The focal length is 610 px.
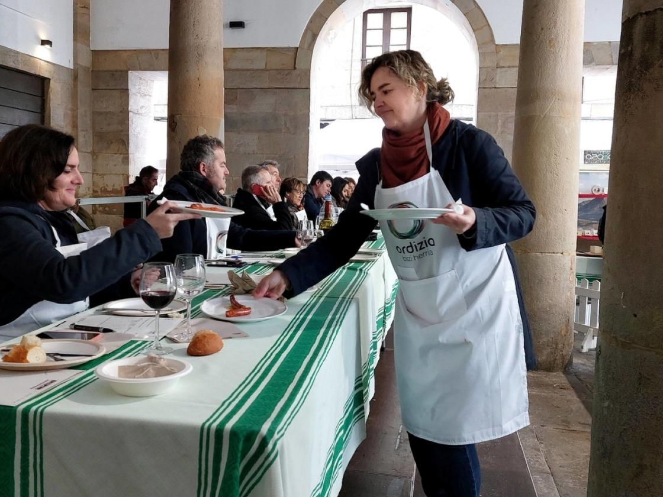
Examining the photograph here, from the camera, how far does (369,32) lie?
19.7 m

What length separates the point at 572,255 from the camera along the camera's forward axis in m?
5.25

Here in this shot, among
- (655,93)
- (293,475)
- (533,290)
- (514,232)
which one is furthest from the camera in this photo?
(533,290)

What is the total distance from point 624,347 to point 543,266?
144 inches

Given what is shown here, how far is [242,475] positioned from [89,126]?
10.8m

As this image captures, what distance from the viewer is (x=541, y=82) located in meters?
5.11

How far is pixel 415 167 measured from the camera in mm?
2157

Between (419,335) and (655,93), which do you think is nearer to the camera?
(655,93)

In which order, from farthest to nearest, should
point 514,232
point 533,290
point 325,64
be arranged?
point 325,64 → point 533,290 → point 514,232

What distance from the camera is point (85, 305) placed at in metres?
2.32

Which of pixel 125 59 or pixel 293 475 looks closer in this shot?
pixel 293 475

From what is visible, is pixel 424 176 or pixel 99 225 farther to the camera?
pixel 99 225

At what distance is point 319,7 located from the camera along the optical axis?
9.83 metres

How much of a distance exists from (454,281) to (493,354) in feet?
0.90

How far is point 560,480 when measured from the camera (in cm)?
325

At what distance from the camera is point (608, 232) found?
5.72ft

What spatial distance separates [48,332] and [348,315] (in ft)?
3.20

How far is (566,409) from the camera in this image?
14.6 ft

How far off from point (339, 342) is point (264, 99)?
8.73m

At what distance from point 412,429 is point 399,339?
0.32 meters

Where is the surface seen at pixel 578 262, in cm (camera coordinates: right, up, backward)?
(302, -17, -748)

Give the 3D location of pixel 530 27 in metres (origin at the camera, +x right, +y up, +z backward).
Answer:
(1.68, 1.87, -5.17)

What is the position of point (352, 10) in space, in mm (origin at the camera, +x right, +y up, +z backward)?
(363, 4120, -10523)
